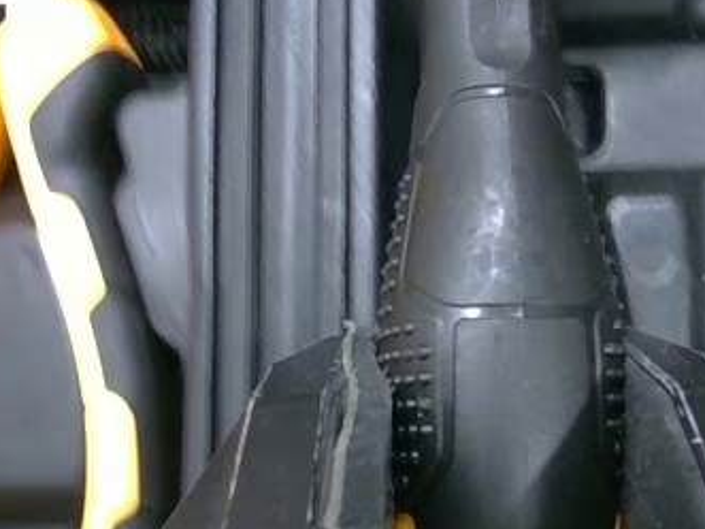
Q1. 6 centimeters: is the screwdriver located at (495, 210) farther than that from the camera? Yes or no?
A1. Yes.

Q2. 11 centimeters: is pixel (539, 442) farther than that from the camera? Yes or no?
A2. No.

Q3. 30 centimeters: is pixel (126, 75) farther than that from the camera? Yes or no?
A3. No.

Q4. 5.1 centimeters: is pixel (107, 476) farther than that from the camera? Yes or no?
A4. Yes.

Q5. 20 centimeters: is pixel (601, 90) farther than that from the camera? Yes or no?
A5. No.

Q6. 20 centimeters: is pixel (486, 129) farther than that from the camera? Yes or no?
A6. No.

